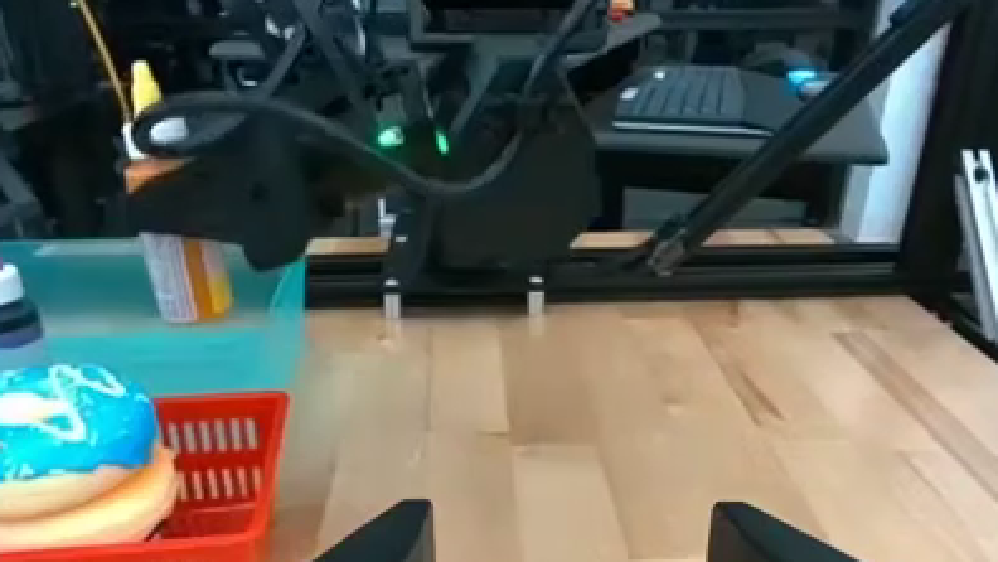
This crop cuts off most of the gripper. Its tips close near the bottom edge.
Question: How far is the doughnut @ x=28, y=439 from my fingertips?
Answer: Approx. 9.5 in

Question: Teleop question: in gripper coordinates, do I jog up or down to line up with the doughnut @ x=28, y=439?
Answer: Down

